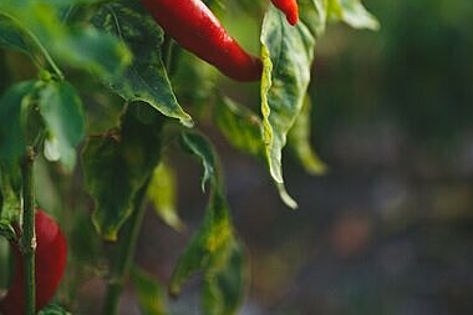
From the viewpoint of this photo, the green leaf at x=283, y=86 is 0.603 m away.
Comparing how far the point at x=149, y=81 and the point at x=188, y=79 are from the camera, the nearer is the point at x=149, y=81.
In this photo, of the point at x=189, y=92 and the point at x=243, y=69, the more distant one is the point at x=189, y=92.
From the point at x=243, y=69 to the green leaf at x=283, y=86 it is 0.020 m.
